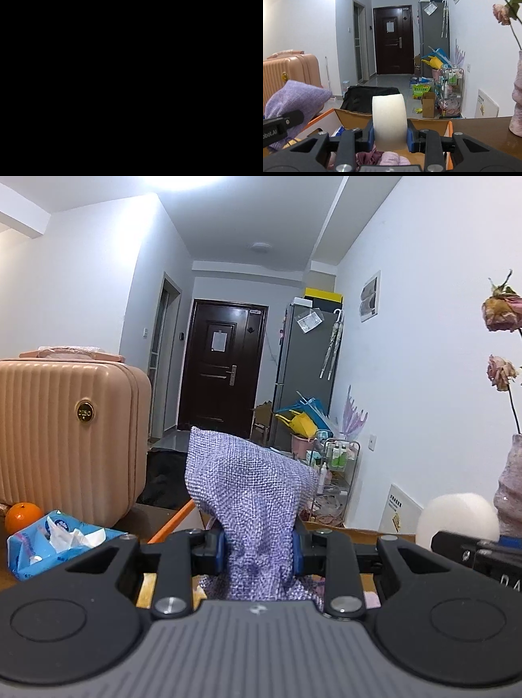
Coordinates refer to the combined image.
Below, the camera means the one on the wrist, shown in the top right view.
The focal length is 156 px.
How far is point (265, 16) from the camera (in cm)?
258.9
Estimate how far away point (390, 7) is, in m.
4.165
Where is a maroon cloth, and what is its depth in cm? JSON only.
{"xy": [367, 157], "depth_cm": 25.4}
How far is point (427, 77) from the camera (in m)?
2.869
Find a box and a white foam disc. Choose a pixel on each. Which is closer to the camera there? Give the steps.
Box: pixel (431, 125), depth: about 34.4 cm
White foam disc: pixel (389, 119), depth: about 12.0 cm
Compare the depths: 12.0 < 34.4
Closer: white foam disc
